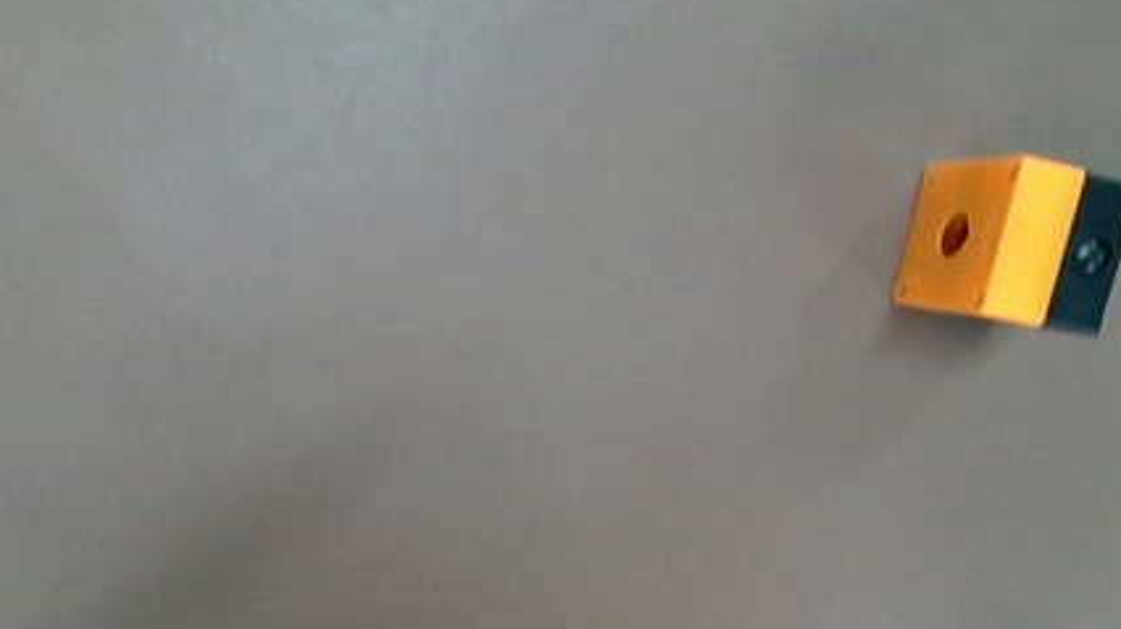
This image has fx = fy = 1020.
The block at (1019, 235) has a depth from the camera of 45.4 centimeters.
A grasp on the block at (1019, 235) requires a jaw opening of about 9.5 centimeters.
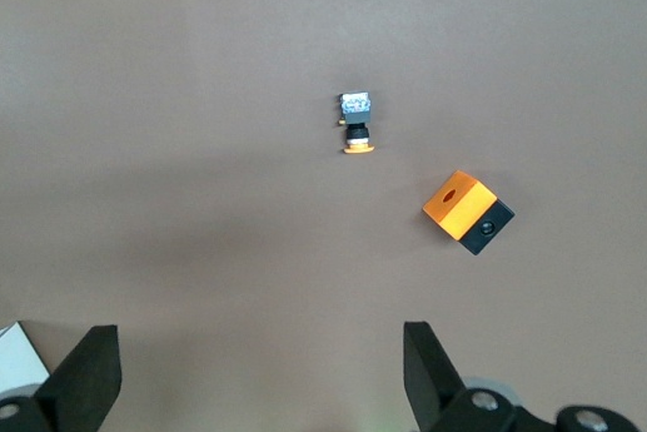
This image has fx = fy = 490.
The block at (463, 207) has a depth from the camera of 58.6 centimeters.
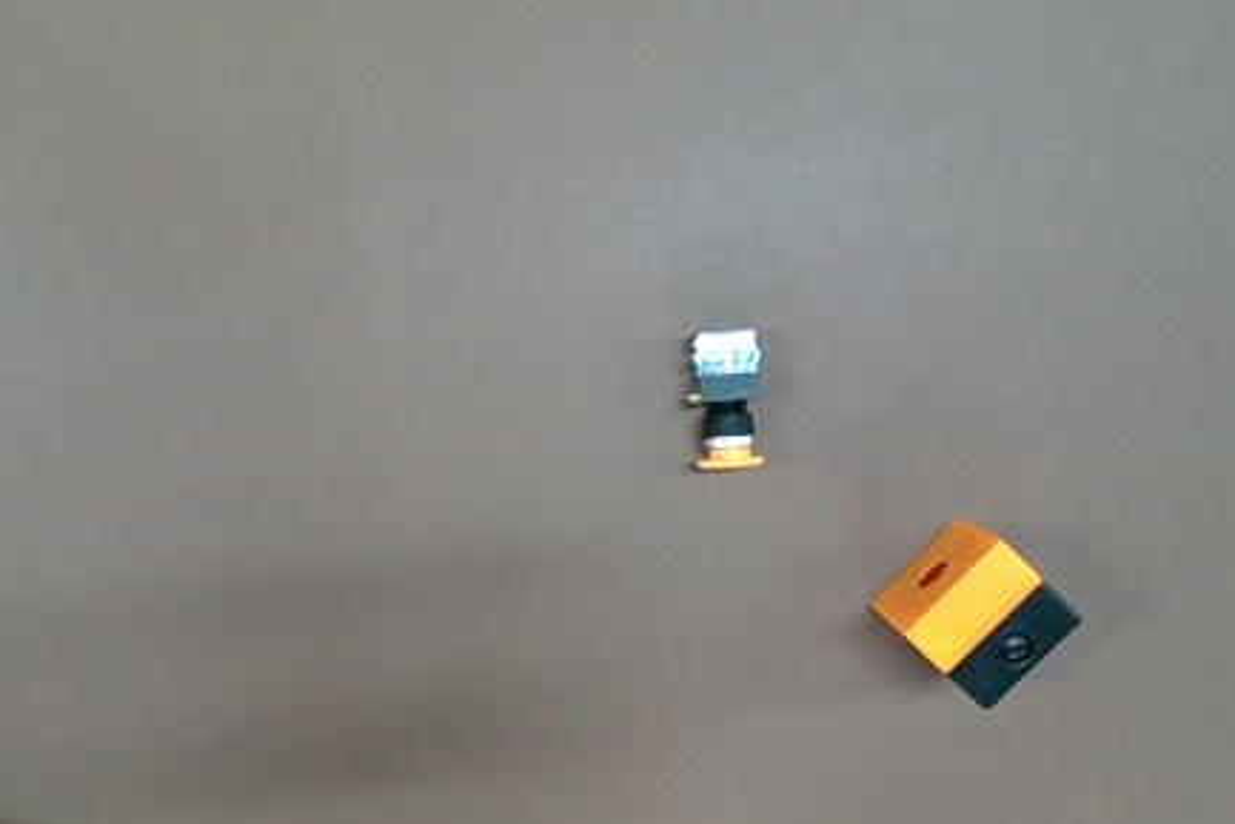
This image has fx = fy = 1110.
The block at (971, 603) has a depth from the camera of 58.4 centimeters.
